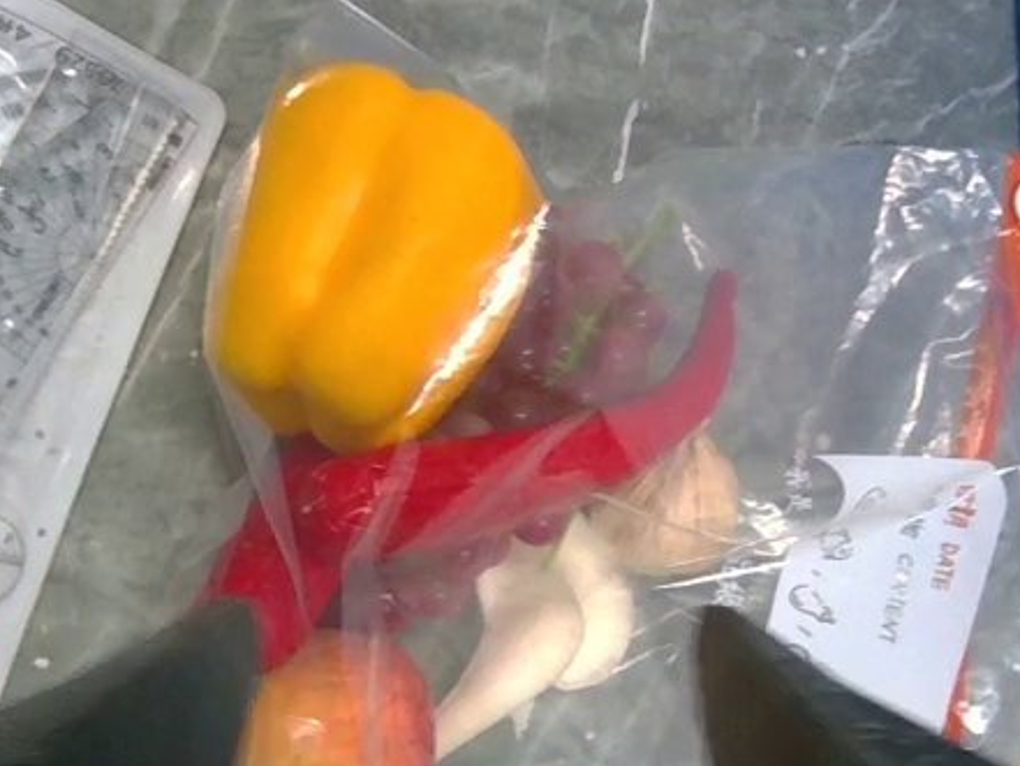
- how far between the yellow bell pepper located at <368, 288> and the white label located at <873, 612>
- around 16 cm
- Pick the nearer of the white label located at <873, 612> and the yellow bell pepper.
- the yellow bell pepper
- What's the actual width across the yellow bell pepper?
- around 6 cm
